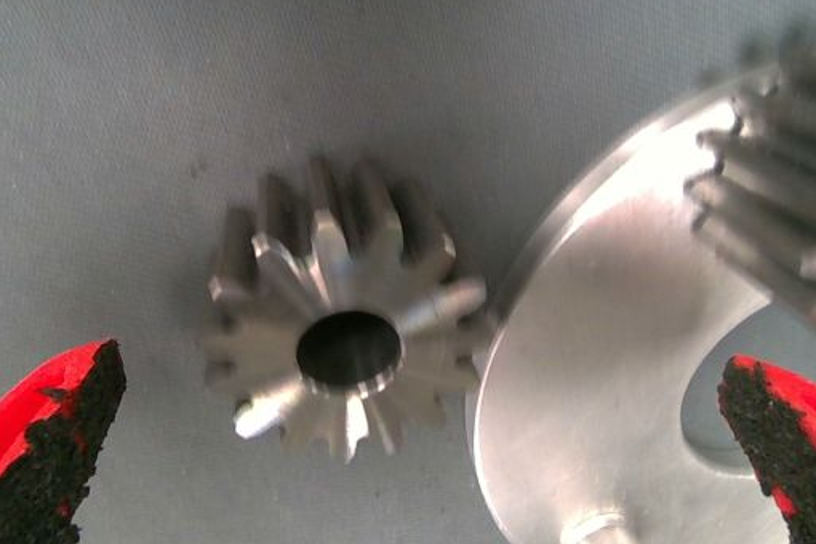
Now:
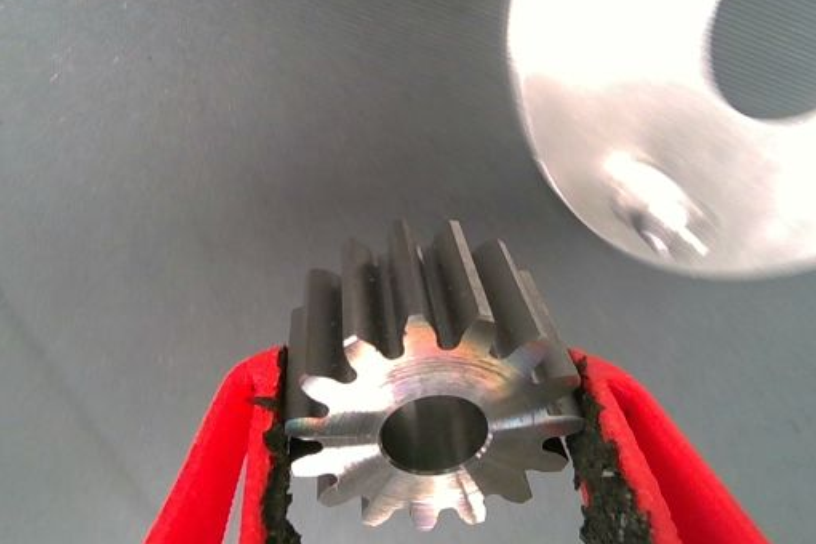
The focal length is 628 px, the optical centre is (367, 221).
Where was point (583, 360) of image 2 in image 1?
on the gripper
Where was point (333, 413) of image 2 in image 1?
moved
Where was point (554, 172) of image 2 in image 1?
[518, 528]
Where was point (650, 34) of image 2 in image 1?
[627, 408]
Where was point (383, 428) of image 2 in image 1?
on the gripper
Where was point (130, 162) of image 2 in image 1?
hidden
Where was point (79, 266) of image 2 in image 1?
out of view
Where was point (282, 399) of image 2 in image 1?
on the gripper
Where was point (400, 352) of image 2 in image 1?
moved
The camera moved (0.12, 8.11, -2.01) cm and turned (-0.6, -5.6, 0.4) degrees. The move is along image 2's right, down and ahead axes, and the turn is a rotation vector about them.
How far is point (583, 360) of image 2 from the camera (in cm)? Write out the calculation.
Match in image 1: it moves with the camera, so can't triangulate
Estimated depth ≈ 8.7 cm
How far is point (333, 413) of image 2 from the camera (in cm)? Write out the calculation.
Match in image 1: it moved, so can't triangulate
Estimated depth ≈ 8.3 cm
